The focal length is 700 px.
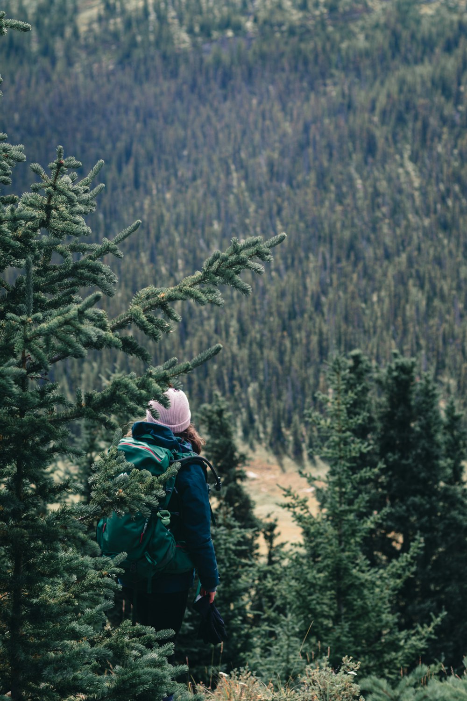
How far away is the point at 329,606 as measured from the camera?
51.7 ft

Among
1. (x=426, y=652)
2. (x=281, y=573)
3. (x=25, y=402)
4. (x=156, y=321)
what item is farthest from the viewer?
(x=426, y=652)

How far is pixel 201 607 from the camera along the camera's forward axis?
6199 millimetres

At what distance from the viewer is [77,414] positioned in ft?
16.1

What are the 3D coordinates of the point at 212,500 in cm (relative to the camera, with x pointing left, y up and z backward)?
(130, -920, -4316)

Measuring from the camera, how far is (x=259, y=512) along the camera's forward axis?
243 ft

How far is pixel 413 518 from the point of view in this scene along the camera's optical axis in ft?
103

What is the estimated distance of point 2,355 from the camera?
16.2 ft

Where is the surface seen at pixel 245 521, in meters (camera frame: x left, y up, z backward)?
(-0.54, -7.75, -31.86)

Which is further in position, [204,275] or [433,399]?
[433,399]

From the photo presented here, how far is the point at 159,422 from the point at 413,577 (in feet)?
88.3

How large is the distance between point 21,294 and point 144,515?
2.04 meters

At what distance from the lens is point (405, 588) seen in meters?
30.5

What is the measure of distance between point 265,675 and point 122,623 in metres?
7.36

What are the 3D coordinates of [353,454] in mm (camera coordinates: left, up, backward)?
(-2519, -2185, -14805)

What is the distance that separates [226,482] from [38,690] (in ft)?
82.5

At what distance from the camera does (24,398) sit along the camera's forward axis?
473cm

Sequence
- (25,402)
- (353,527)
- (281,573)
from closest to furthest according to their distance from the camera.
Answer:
1. (25,402)
2. (353,527)
3. (281,573)

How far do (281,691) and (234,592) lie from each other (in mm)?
13473

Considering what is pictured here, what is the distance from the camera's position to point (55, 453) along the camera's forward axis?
4.96m

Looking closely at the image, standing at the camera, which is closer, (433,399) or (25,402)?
(25,402)

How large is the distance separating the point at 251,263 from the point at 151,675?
3286 mm

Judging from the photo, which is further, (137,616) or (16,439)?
(137,616)
